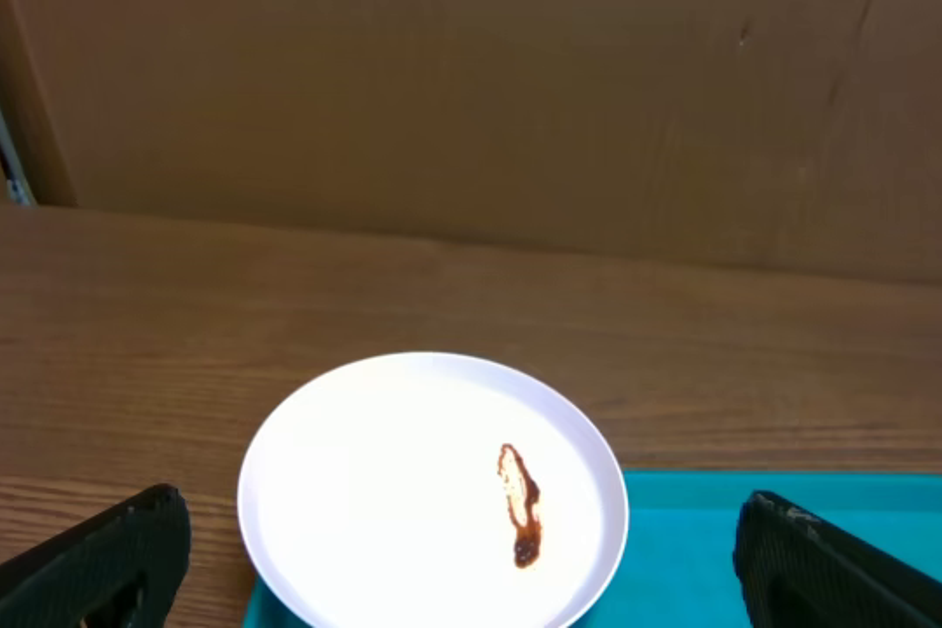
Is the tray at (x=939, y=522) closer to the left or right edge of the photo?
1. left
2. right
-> 2. right
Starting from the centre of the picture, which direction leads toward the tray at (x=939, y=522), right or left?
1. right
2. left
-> 1. right
